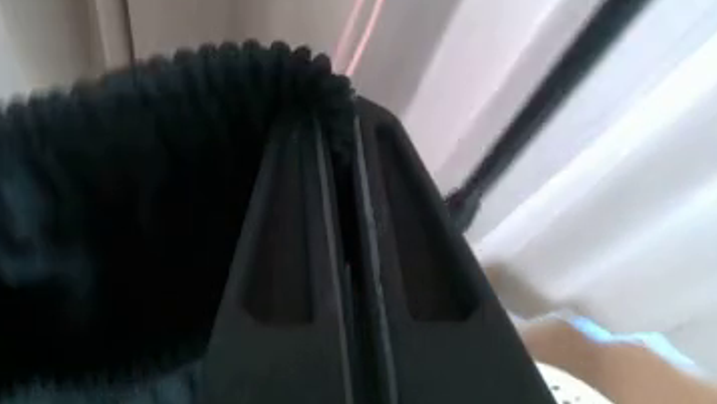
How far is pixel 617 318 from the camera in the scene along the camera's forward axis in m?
1.373

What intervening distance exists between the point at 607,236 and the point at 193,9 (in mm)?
729

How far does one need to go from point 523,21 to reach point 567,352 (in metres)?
0.905

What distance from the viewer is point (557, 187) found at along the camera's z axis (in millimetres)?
1000

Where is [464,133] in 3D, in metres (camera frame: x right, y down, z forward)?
(0.160, -0.106, 1.017)

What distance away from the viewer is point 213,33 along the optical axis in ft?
2.909

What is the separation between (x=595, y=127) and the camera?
33.26 inches

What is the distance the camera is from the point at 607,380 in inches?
57.32

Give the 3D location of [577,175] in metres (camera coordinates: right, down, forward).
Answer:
(0.309, -0.040, 0.971)

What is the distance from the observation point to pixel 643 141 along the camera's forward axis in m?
0.893

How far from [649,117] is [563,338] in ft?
2.453

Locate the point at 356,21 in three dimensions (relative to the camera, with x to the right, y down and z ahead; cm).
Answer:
(-0.2, -21.9, 78.1)

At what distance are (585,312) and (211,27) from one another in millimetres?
943

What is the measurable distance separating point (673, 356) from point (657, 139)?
78.8cm

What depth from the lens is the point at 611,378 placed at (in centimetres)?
146.0

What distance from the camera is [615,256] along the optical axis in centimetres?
113.3

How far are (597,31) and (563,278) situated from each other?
3.175ft

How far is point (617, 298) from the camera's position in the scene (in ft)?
4.239
